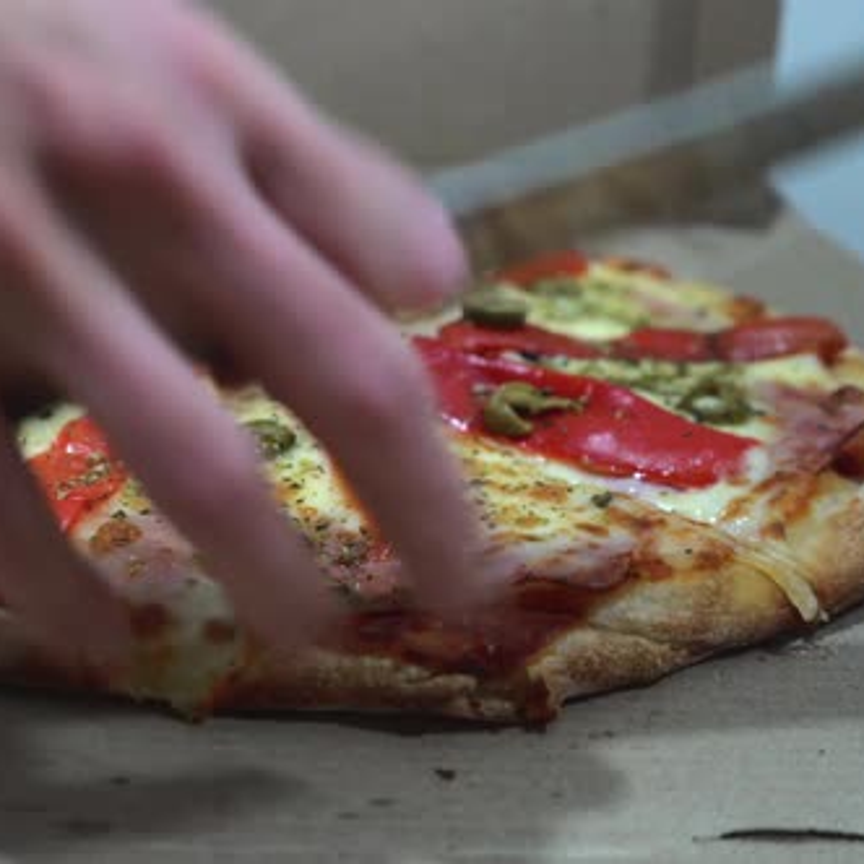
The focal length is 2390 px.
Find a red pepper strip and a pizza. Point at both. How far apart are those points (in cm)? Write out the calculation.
Red pepper strip: pixel (589, 428), depth ≈ 57.5 cm
Pizza: pixel (558, 451), depth ≈ 56.8 cm
Offset in the image plane ≈ 1.0 cm
Depth offset = 57.5 − 56.8 = 0.7 cm
Straight-line distance = √(offset in the image plane² + depth offset²) = √(1.0² + 0.7²) = 1.2 cm
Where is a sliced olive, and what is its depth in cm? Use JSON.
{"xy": [521, 407], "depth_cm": 58.0}
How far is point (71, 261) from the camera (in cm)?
32.5
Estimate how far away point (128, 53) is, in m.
0.329
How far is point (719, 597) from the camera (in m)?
0.522
